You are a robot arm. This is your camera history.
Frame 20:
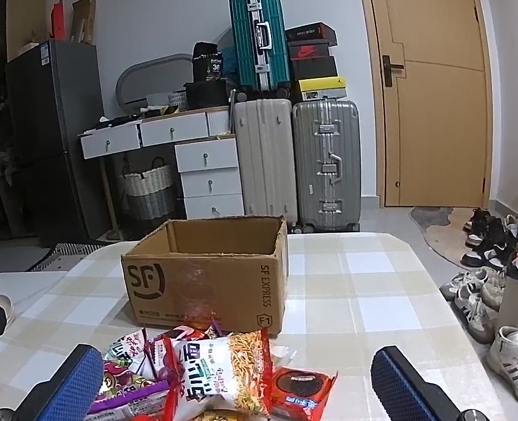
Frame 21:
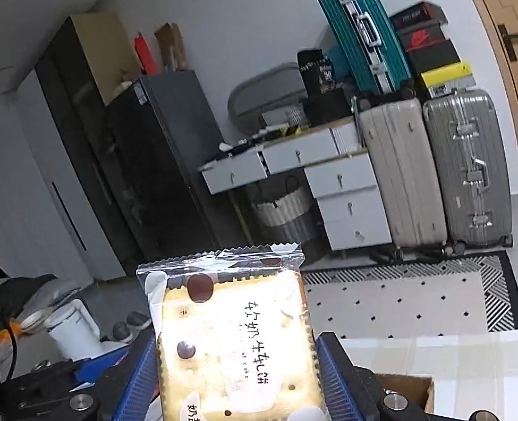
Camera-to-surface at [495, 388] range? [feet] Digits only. 1.0
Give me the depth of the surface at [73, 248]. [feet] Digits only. 9.9
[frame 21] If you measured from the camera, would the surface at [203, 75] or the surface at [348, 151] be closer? surface at [348, 151]
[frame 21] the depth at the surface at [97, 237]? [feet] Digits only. 9.2
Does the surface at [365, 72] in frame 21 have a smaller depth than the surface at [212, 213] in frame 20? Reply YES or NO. YES
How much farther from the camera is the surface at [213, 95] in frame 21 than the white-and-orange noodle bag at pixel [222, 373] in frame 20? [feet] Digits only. 6.4
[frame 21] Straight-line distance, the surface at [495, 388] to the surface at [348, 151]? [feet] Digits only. 4.3
